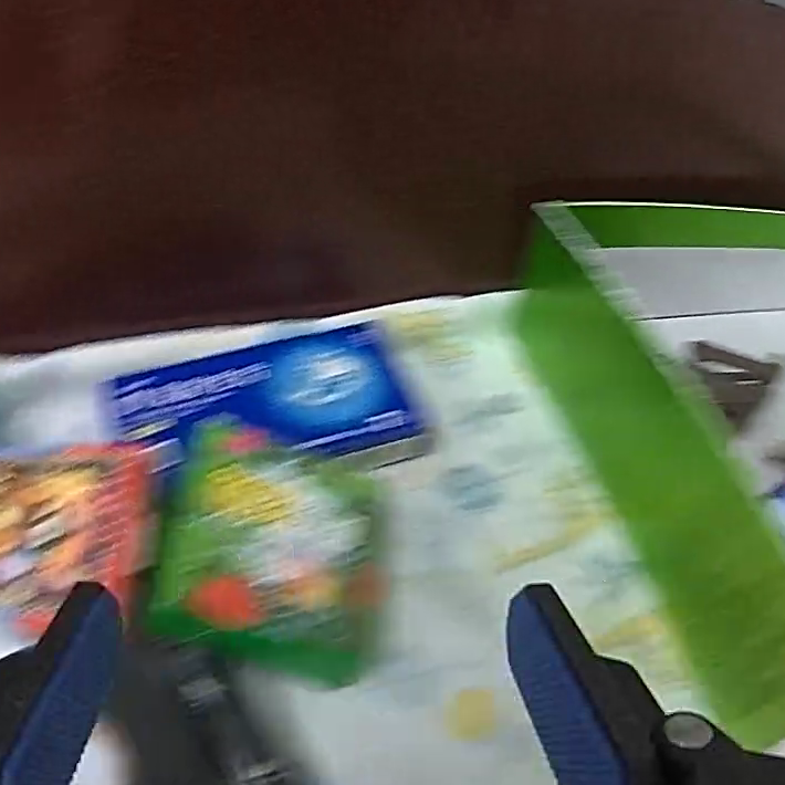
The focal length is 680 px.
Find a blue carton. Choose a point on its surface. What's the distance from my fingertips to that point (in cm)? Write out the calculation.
Where the fingertips would meet: pixel (321, 598), depth ~ 13.1 cm
Blue carton: pixel (276, 395), depth ~ 22.2 cm
Forward = object depth - fingertip depth = 22.2 - 13.1 = 9.1 cm
Right of the fingertips ~ -1.5 cm
Down from the fingertips ~ -4.3 cm
Distance = sqrt(forward**2 + right**2 + down**2) = sqrt(9.1**2 + (-1.5)**2 + (-4.3)**2) = 10.2 cm
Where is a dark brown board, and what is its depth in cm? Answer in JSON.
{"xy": [100, 163], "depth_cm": 18.5}
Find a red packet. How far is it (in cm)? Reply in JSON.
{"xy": [22, 527], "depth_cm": 17.1}
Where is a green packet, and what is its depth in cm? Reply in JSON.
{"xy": [276, 561], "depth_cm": 16.9}
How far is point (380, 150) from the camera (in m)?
0.211
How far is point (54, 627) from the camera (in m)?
0.094
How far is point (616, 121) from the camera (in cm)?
22.5
